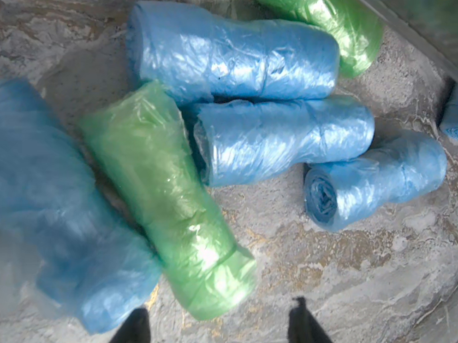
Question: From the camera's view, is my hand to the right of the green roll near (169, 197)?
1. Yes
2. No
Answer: 1

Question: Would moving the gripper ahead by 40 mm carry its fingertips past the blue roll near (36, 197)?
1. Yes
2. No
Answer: 1

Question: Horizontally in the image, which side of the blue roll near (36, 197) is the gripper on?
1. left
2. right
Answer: 2

